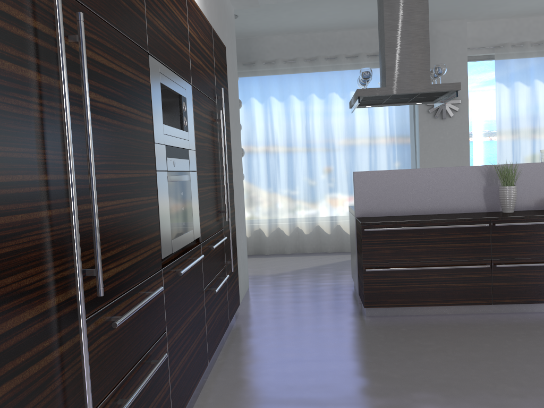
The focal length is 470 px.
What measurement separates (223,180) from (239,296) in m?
1.61

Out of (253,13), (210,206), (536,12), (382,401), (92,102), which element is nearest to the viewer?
(92,102)

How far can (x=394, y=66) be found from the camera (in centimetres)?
453

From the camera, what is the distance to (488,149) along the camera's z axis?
295 inches

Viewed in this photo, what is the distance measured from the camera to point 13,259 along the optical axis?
3.68 feet

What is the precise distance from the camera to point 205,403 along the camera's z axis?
276cm

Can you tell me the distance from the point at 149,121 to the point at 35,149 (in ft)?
3.03

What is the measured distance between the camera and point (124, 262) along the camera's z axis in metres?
1.78

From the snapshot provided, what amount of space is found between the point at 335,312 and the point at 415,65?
248 centimetres

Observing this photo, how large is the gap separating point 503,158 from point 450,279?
4025mm

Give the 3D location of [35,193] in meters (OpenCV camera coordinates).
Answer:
(-0.61, -0.03, 1.22)

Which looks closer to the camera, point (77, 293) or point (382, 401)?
point (77, 293)

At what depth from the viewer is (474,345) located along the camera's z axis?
3429 millimetres

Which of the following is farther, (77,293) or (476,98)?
(476,98)

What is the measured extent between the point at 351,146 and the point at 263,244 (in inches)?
83.4

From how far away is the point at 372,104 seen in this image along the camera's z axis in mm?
5309

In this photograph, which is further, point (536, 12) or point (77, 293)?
point (536, 12)

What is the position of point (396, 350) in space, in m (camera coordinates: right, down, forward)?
(0.90, 1.06, 3.41)

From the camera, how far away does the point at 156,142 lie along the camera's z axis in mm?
2217

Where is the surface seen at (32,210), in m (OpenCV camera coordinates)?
(-0.61, 0.02, 1.21)

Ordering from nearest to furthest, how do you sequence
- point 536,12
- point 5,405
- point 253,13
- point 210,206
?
point 5,405, point 210,206, point 253,13, point 536,12

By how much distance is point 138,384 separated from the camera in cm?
186

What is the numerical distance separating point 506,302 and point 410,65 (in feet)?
7.66
